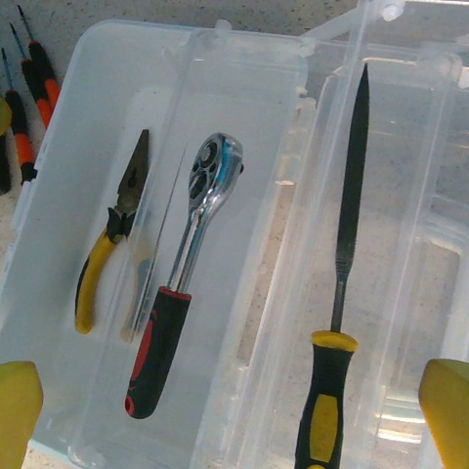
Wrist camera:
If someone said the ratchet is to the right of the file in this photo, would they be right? No
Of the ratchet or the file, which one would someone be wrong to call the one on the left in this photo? The file
